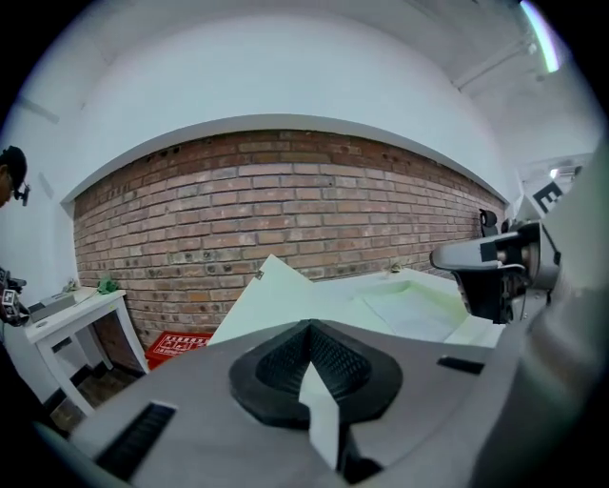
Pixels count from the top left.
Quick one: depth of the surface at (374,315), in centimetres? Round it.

34 cm

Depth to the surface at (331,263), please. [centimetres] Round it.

64 cm

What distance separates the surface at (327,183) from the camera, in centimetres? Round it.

62 cm

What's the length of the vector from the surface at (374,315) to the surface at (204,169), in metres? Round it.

0.83 m

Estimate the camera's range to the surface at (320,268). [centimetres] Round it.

63 cm

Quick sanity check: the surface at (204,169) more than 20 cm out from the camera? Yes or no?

Yes

